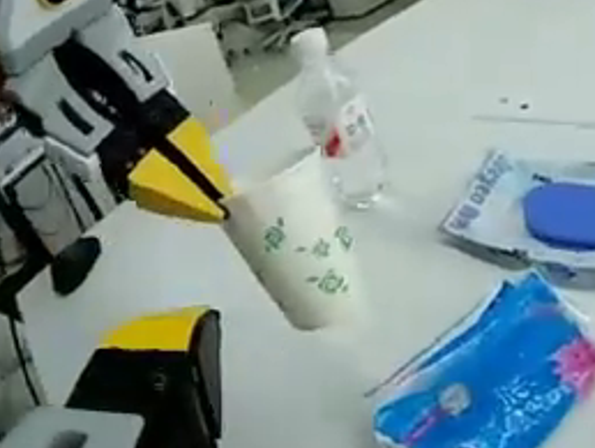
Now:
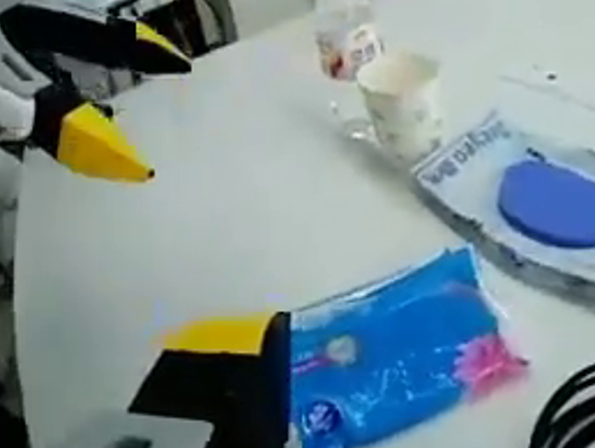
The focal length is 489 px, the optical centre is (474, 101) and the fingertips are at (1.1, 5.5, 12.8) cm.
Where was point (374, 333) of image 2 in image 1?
[477, 374]
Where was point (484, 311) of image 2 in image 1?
[565, 322]
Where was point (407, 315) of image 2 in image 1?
[502, 347]
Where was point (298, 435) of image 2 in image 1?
out of view
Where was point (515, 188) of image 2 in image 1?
[537, 211]
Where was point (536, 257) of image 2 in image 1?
[585, 263]
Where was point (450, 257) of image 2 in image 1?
[515, 286]
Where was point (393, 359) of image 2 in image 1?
[501, 390]
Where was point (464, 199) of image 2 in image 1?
[497, 234]
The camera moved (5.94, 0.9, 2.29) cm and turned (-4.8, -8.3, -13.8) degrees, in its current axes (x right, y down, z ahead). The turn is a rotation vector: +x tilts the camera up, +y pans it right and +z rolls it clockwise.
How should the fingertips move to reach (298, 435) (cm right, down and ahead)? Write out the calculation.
Same point in image 1: out of view, so can't triangulate
Depth by eye ≈ 19.8 cm
Right of the camera ≈ -9.2 cm
Down from the camera ≈ 17.3 cm
Offset = (right, down, depth) - fingertips = (-9.2, 17.3, 19.8) - (1.1, 5.5, 12.8) = (-10.3, 11.8, 7.0) cm
Is that point where the fingertips would close? no
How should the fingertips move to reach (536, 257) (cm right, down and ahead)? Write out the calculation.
Same point in image 1: (585, 263)
Lens distortion: small
With the camera's turn undone = (585, 263) rotated by (4.8, 8.3, 13.8) degrees = (619, 255)
Parallax in x = 619 - 536 = 83 px
Pixels from centre = 619 - 474 = 145 px
Depth = (focal length · move right - pixels from centre · move ahead) / parallax = (489 · 5.94 - 145 · 2.29) / 83 = (2904.66 - 332.05) / 83 = 2572.61 / 83 = 31.0 cm
Right of the camera ≈ 4.1 cm
Down from the camera ≈ 10.3 cm
Offset = (right, down, depth) - fingertips = (4.1, 10.3, 31.0) - (1.1, 5.5, 12.8) = (3.0, 4.8, 18.2) cm
Is that point where the fingertips would close? no
